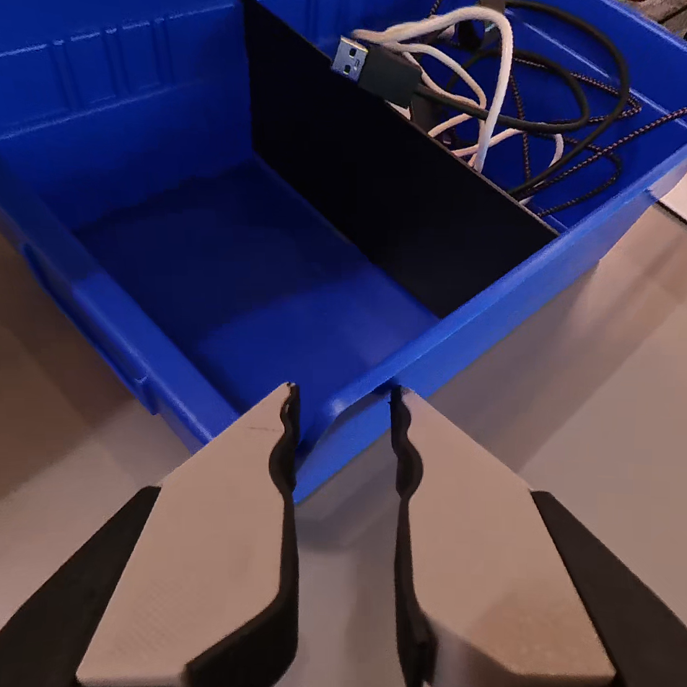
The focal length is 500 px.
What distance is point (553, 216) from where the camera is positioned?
1.045ft

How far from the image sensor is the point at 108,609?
0.065 metres

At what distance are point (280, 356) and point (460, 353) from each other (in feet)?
0.288

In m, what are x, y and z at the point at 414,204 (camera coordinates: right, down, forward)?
(0.033, -0.060, 0.243)

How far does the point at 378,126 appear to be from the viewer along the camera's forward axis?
23.8 cm

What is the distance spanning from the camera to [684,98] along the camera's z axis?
0.274 metres

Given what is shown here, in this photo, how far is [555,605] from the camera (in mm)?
66

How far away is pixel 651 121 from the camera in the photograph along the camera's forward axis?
28.3cm

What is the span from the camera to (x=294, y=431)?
0.382 feet

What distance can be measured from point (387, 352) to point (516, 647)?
0.633 ft

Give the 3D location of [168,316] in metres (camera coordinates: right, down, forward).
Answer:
(-0.082, -0.010, 0.243)

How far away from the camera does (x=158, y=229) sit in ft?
0.906

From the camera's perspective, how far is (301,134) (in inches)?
11.04

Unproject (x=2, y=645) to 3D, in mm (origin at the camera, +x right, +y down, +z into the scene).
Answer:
(-45, 40, 60)
